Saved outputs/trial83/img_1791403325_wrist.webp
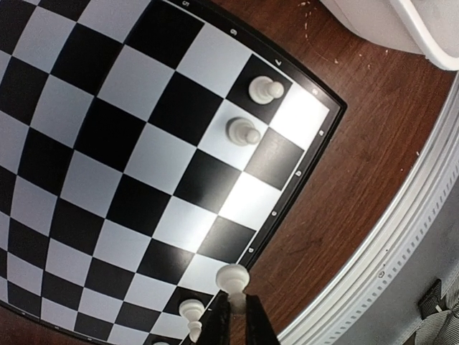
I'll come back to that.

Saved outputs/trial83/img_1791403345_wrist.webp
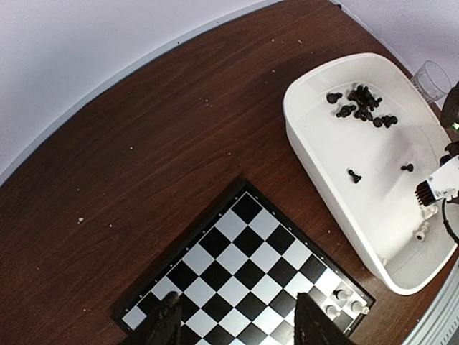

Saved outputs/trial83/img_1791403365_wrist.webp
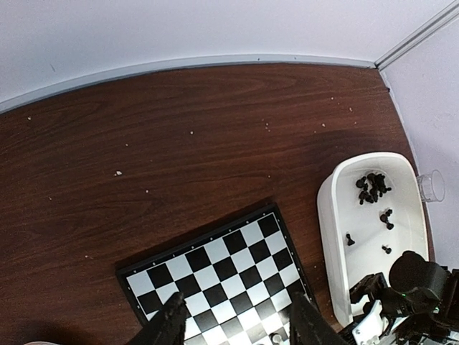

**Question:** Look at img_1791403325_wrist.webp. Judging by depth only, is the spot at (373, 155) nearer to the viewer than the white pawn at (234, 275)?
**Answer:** nope

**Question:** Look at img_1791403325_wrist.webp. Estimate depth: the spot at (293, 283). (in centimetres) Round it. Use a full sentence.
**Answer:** The image puts the spot at (293, 283) at a depth of 22 cm.

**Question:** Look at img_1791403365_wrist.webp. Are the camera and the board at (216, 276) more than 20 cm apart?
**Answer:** yep

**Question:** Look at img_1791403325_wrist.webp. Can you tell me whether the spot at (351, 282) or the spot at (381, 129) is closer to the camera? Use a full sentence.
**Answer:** Of the two, the spot at (351, 282) and the spot at (381, 129), the one nearest the camera is the spot at (381, 129).

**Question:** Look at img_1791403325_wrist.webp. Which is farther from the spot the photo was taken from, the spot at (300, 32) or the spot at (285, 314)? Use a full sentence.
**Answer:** Of the spot at (300, 32) and the spot at (285, 314), the one farther from the camera is the spot at (285, 314).

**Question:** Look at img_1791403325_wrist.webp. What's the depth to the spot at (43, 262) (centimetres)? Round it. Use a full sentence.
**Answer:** Seen from the camera, the spot at (43, 262) lies at a depth of 12 cm.

